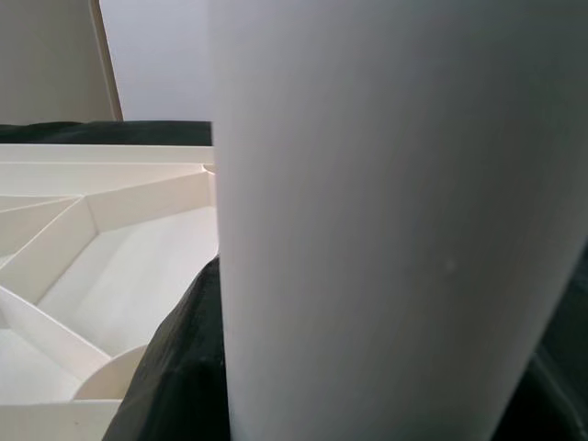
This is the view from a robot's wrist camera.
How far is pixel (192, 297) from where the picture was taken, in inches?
2.9 in
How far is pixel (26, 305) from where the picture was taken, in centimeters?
24.5 cm
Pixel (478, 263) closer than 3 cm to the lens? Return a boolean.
false
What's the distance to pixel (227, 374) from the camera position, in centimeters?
6.1 cm
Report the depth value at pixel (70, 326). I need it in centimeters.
28.0 cm
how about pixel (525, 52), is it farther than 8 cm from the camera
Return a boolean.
false
